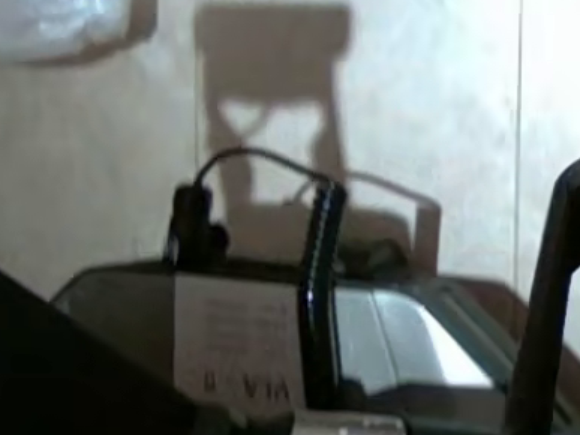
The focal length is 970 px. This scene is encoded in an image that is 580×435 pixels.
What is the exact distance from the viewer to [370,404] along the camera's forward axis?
62.0cm

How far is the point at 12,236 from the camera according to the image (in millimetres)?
1063

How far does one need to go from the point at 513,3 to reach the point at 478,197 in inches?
6.68

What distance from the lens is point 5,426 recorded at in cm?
35.6

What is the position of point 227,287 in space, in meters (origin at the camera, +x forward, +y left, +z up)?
(0.655, 0.037, -0.045)

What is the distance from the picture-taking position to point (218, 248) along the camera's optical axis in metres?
0.739

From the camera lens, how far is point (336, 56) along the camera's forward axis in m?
0.887

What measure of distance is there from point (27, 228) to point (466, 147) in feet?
1.513

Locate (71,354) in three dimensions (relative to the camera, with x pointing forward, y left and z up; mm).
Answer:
(380, 75, -50)

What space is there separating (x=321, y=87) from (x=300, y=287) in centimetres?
31.7

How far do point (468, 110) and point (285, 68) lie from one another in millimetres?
178

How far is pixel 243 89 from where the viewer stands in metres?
0.932

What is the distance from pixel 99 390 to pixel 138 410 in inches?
0.96

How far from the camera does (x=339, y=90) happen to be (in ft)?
2.915

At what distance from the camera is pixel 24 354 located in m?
0.362

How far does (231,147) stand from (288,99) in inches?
2.91

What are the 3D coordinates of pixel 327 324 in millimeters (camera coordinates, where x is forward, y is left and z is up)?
(621, -25, -67)

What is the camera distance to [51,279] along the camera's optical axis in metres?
1.048
